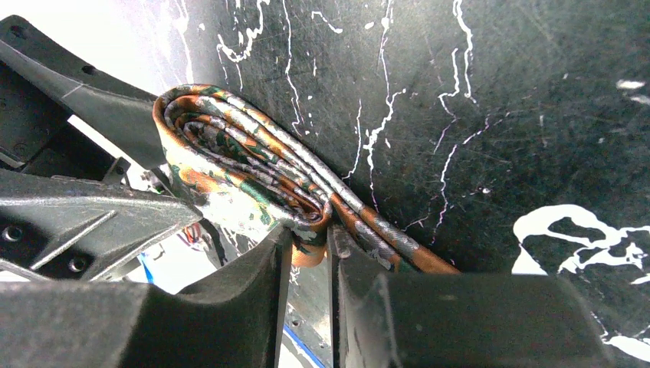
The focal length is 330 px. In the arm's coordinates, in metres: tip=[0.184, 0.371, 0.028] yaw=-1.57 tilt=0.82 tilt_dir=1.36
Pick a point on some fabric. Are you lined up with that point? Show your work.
Fabric: pixel (247, 170)
Where the gripper would land if lowered straight down: (308, 226)
Gap right in the image ≈ -0.033 m
Gap up in the image ≈ 0.017 m
Image right, in the arm's axes = (cos(yaw), sin(yaw)) = (cos(-1.57), sin(-1.57)) = (0.001, -1.000)
Image up, in the arm's axes = (-sin(yaw), cos(yaw)) = (1.000, 0.001)
Move = gap right · image right + gap up · image up = -0.033 · (0.001, -1.000) + 0.017 · (1.000, 0.001) = (0.017, 0.033) m
Target = tip + move = (0.184, 0.371) + (0.017, 0.033) = (0.201, 0.404) m
Distance to move = √(0.017² + 0.033²) = 0.037 m
Lined up (within 0.02 m)? 0.037 ≥ 0.02, so no
